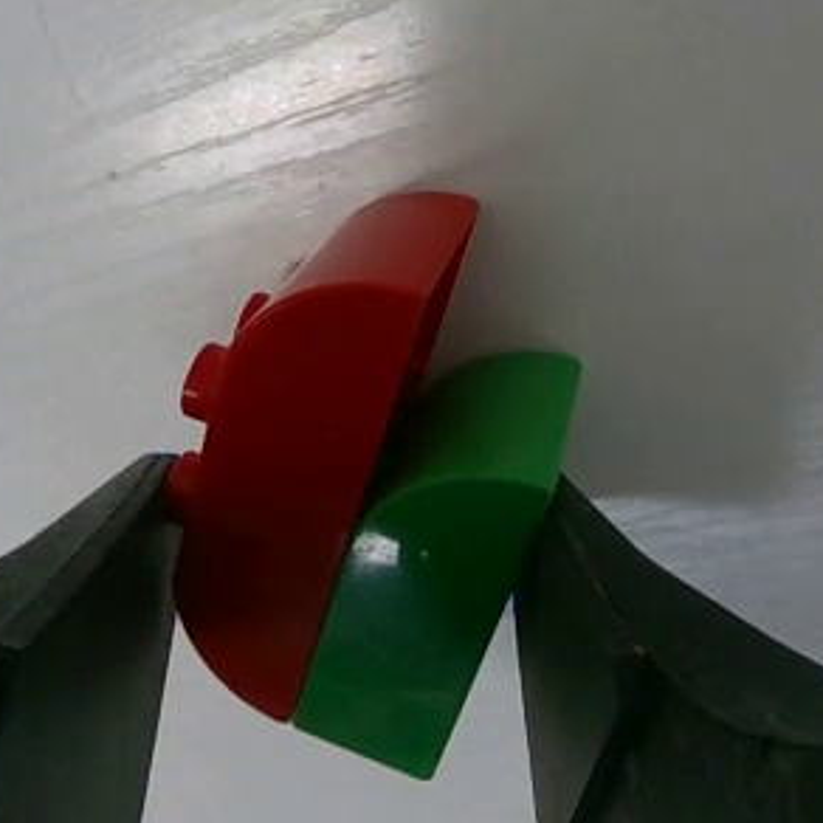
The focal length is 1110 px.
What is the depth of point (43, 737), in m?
0.087
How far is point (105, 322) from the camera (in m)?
0.158
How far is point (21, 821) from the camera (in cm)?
8.2
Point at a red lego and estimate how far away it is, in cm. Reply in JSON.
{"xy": [297, 401], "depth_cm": 11.8}
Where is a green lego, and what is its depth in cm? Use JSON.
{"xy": [466, 480], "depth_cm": 11.9}
